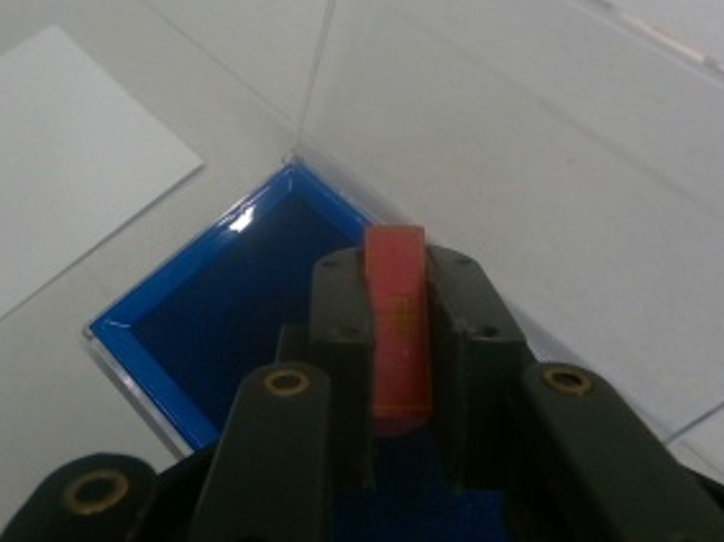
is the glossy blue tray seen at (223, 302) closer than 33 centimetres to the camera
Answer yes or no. Yes
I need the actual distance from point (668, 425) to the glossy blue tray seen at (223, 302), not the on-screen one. 13.4 centimetres
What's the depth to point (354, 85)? 21.9 centimetres
